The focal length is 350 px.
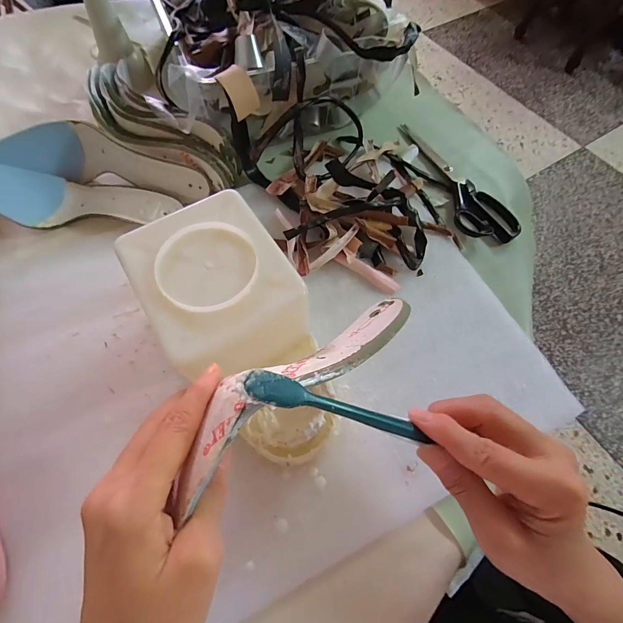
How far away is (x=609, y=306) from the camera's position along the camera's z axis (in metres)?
1.158

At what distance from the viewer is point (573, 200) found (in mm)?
1345

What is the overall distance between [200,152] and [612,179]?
173.2cm

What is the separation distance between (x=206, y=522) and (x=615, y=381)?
131.0 cm

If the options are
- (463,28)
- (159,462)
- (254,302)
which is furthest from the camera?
(463,28)

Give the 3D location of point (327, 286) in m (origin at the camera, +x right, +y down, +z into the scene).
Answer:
(0.016, -0.026, 0.349)

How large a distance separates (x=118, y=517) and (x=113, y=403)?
175 mm

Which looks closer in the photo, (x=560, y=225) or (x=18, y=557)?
(x=18, y=557)

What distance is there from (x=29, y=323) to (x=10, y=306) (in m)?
0.031

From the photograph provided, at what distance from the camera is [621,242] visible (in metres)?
1.263

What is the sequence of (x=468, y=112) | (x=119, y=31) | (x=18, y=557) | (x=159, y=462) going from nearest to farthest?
(x=159, y=462)
(x=18, y=557)
(x=119, y=31)
(x=468, y=112)

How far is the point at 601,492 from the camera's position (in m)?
0.899

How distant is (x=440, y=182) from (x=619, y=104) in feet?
6.250

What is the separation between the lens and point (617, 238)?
1266 millimetres

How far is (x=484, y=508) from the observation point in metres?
0.180

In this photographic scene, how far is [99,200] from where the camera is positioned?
15.24 inches

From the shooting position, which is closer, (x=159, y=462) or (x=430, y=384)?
(x=159, y=462)

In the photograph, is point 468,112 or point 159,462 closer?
point 159,462

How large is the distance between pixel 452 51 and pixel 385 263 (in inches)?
79.95

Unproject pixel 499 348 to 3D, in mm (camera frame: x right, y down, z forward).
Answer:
(181, 35, 332)

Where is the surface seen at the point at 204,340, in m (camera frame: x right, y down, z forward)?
(-0.066, 0.018, 0.214)

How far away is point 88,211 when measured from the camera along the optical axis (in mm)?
390

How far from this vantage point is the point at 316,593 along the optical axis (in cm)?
25.8
